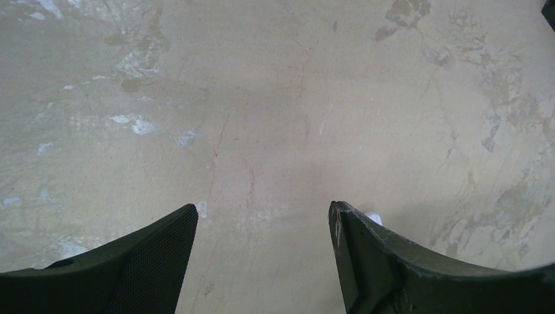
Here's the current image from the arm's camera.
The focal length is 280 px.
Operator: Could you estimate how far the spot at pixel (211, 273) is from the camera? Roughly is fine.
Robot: approx. 29cm
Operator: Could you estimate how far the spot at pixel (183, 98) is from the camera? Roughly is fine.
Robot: approx. 25cm
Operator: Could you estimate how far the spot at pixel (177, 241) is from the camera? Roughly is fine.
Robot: approx. 12cm
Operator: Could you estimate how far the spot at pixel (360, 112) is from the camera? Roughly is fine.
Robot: approx. 32cm
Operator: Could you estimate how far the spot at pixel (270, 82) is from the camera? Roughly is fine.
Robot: approx. 28cm
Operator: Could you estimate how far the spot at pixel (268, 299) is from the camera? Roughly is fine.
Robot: approx. 31cm
